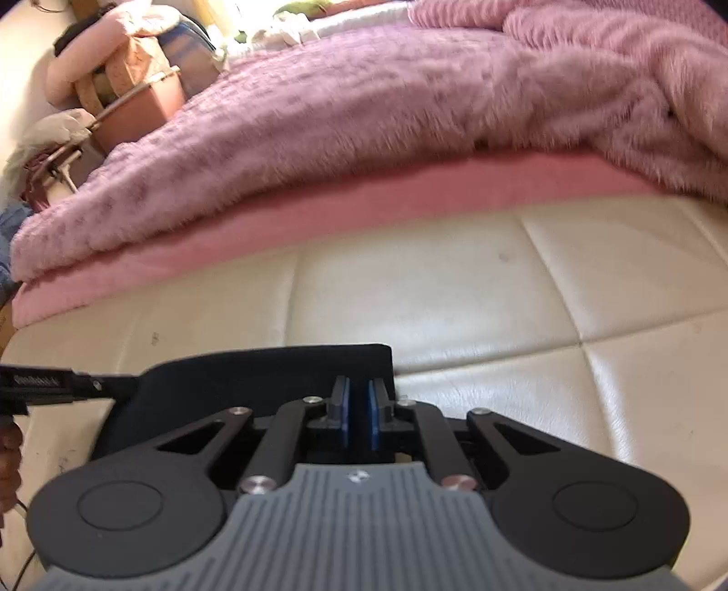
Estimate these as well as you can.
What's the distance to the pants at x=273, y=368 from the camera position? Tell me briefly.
0.163 m.

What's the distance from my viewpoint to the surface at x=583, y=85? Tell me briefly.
It's roughly 0.237 m from the lens.

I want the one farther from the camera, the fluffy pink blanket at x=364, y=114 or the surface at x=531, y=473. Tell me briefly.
Farther: the fluffy pink blanket at x=364, y=114

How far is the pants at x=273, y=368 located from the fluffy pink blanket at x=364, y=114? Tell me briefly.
It comes to 0.265 m.

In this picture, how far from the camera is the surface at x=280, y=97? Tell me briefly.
I'd say 0.350 m.

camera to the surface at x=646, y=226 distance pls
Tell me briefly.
The camera is 0.211 m from the surface at x=646, y=226.

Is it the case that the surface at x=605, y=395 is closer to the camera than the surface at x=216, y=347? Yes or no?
Yes

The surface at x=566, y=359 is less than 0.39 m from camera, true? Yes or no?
Yes

